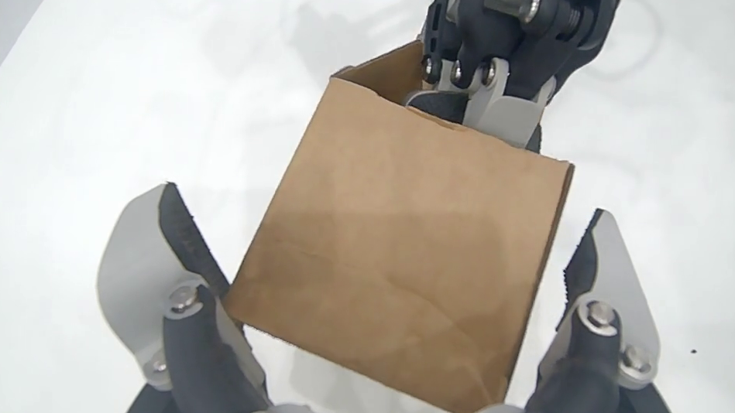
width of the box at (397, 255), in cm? 7.7 cm, roughly.
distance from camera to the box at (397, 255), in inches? The camera is 3.9 in from the box at (397, 255).
